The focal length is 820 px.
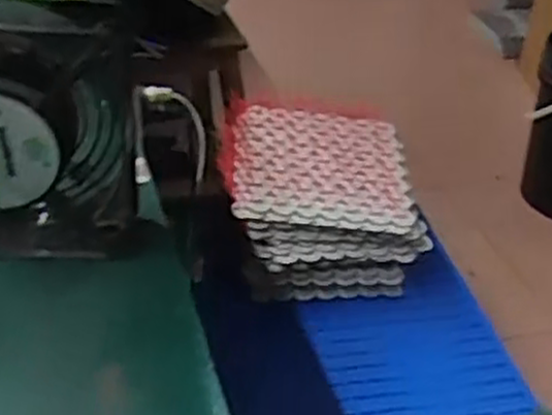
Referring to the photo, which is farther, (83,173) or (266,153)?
(266,153)

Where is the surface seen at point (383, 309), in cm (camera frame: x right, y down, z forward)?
(14.5, 13.7, 111.4)

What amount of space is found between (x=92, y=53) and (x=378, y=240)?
74.6 cm

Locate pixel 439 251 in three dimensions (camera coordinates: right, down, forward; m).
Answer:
(0.229, 0.061, 1.150)

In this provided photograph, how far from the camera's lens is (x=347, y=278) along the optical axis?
1.101m

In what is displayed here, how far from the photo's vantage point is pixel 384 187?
109.2cm

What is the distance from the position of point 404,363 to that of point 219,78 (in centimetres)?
62.9

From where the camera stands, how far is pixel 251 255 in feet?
3.414

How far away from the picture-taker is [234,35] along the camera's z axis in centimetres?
139.5

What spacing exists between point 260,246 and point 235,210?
5.6cm

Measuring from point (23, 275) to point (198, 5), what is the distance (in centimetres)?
96.2

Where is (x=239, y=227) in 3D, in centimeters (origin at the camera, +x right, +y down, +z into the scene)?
(-4.5, 2.5, 101.7)

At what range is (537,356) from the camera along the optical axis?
1525 millimetres

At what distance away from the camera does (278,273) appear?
41.51 inches

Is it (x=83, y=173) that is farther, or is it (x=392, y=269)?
(x=392, y=269)

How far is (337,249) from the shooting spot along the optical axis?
1052mm

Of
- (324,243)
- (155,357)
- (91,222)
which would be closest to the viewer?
(155,357)

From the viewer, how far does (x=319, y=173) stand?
107.9 cm

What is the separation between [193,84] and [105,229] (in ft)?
3.559

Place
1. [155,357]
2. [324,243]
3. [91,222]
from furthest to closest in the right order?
[324,243]
[91,222]
[155,357]

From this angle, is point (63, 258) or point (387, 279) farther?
point (387, 279)

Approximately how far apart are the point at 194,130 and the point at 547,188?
1.204 meters

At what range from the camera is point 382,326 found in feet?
3.558
